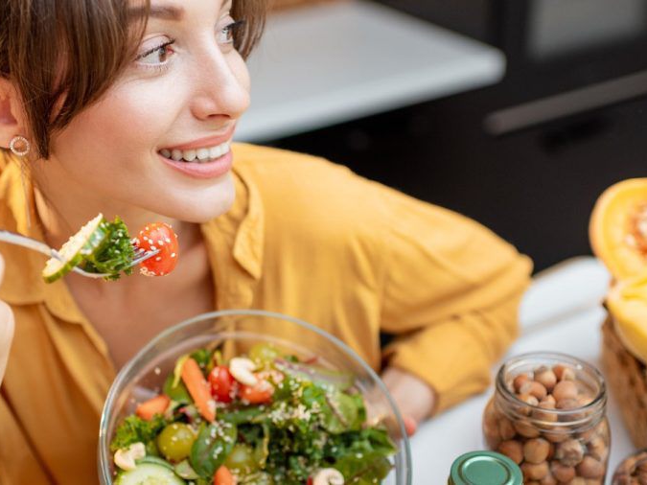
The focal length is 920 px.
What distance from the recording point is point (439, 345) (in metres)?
1.21

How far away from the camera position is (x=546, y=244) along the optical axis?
2939 millimetres

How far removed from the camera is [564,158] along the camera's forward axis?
111 inches

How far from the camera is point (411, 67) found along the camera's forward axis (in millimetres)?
2340

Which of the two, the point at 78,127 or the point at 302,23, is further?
the point at 302,23

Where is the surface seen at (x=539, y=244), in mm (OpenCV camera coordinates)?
(688, 8, 2917)

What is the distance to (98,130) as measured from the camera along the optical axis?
91 cm

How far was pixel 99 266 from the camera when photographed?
795 millimetres

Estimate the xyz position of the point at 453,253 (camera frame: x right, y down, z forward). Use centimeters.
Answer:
(18, 2, 127)

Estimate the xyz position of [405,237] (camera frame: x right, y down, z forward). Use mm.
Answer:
(113, -7, 1254)

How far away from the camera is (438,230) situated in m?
1.29

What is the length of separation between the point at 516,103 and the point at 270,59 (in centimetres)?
73

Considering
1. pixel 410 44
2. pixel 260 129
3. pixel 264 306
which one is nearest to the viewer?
pixel 264 306

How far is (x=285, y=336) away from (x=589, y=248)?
6.96ft

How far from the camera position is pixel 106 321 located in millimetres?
1178

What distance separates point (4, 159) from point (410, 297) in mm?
571

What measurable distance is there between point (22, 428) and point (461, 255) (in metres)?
0.63

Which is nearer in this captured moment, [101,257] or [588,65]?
[101,257]

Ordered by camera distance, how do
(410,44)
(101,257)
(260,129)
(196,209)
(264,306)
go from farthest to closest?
(410,44) → (260,129) → (264,306) → (196,209) → (101,257)

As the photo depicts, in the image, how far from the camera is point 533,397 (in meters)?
0.88

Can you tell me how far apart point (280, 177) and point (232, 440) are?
444 mm

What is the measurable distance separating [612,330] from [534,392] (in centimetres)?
22
